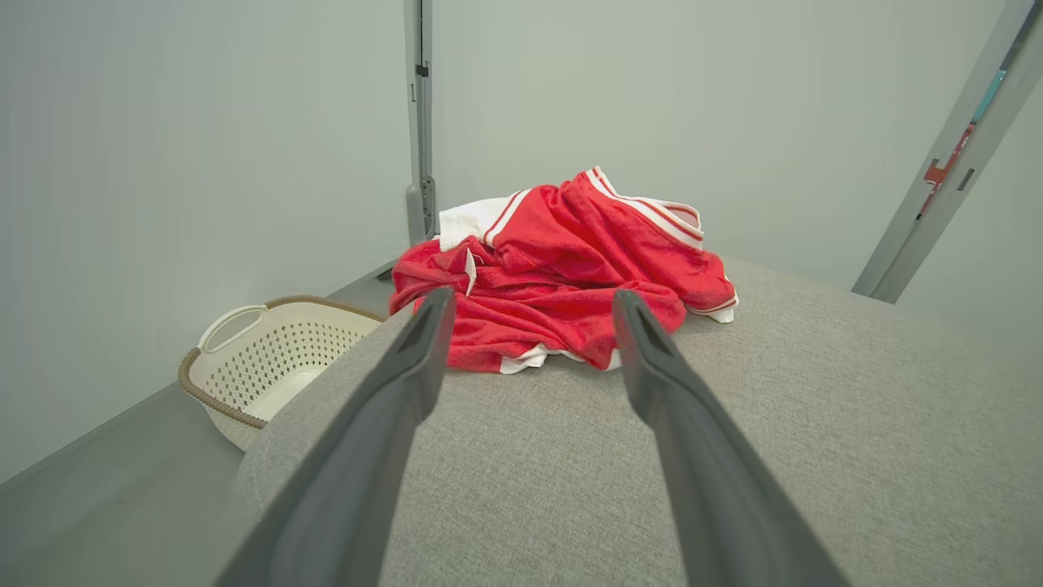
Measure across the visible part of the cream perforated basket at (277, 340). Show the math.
True size: about 24.3 cm
Edges: (205, 408), (323, 298)
Size in the image = sqrt((323 - 205)^2 + (408 - 298)^2) = 161 px
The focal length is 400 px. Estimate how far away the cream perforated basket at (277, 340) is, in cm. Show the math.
Distance = focal length * true size / size in the image = 400 * 24.3 / 161 = 60.4 cm
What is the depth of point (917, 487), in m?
0.232
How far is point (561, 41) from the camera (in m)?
0.768
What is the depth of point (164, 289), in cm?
53.4
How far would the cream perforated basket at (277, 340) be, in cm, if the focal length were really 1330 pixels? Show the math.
Distance = focal length * true size / size in the image = 1330 * 24.3 / 161 = 200.7 cm
